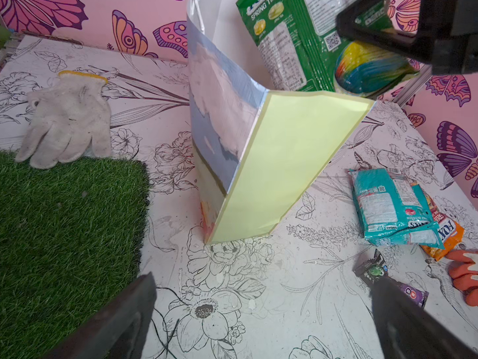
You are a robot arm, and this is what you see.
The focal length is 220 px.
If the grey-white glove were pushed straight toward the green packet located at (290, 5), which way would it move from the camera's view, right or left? right
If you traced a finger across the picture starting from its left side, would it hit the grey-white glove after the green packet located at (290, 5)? no
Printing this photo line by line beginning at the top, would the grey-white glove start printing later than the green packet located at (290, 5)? yes
